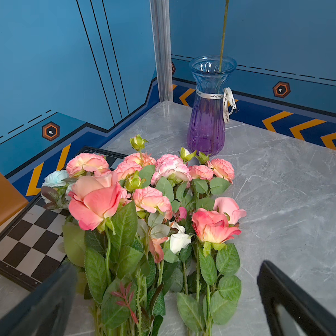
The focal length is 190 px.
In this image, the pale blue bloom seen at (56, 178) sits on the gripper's left.
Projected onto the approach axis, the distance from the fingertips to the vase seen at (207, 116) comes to 396 mm.
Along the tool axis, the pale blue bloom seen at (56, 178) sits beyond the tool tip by 264 mm.
